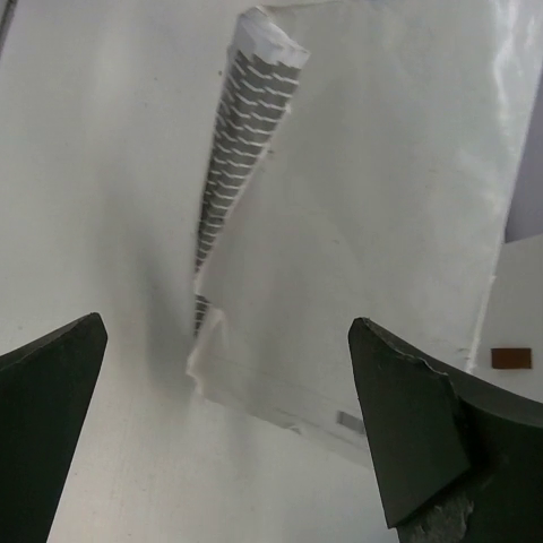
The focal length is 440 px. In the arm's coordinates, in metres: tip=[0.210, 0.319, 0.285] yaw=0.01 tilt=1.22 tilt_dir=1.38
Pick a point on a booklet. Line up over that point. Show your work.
Booklet: pixel (380, 192)
Spot straight below the gripper: (86, 372)
Error right in the image ~ 0.087 m
Error up in the image ~ 0.075 m
Image right, in the arm's axes = (cos(yaw), sin(yaw)) = (cos(0.01), sin(0.01)) = (1.000, 0.010)
Image up, in the arm's axes = (-sin(yaw), cos(yaw)) = (-0.010, 1.000)
Move = error right * image right + error up * image up = 0.087 * (1.000, 0.010) + 0.075 * (-0.010, 1.000) = (0.086, 0.076) m
New position = tip + move = (0.210, 0.319) + (0.086, 0.076) = (0.296, 0.395) m
Distance to move = sqrt(0.086**2 + 0.076**2) = 0.115 m
Already lined up (within 0.02 m)? 0.115 >= 0.02, so no
